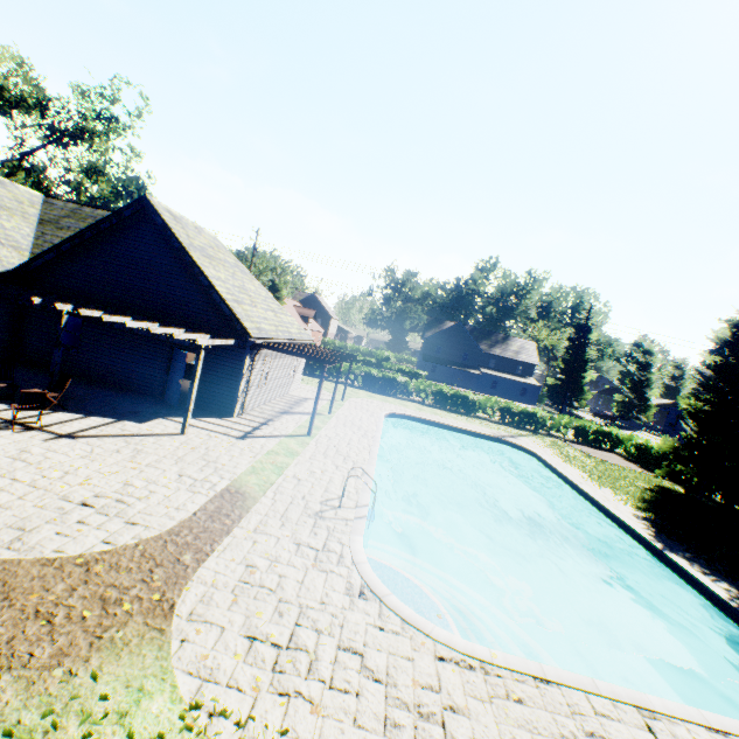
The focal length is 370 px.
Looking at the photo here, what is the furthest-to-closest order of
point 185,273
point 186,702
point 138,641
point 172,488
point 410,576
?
point 185,273 → point 172,488 → point 410,576 → point 138,641 → point 186,702

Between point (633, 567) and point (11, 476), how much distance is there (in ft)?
60.2

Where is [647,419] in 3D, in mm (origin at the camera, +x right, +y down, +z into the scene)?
(49028, 8920, 66085)

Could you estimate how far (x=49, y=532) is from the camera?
634cm

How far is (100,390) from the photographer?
14.7 m

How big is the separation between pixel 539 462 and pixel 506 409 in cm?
1055

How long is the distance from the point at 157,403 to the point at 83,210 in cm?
1315

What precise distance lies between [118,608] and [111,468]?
15.4 feet

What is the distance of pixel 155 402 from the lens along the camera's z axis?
14887 millimetres

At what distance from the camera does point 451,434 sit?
25.7 m

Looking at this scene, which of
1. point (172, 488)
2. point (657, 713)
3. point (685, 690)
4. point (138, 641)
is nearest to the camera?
point (138, 641)

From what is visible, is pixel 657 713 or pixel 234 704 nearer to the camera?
pixel 234 704

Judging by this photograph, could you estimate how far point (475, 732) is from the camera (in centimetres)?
472

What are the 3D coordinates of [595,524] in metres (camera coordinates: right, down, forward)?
(9.66, 6.63, 15.96)

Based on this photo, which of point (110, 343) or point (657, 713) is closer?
point (657, 713)

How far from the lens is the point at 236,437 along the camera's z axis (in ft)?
43.2

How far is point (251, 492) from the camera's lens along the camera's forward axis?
31.3ft

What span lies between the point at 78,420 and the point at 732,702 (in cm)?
1897

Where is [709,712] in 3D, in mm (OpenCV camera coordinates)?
(5363, 5422, 5920)

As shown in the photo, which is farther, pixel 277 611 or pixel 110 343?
pixel 110 343

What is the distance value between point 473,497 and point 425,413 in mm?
8184

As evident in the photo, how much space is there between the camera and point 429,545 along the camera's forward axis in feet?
44.8

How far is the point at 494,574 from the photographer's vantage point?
12709mm
